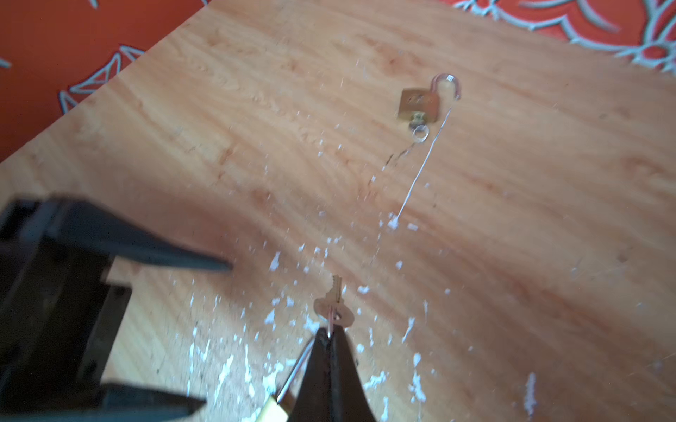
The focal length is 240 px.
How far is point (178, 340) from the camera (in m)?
0.250
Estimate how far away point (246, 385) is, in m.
0.226
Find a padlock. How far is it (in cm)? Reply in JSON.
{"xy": [419, 103], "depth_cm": 31.0}
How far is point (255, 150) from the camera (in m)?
0.336
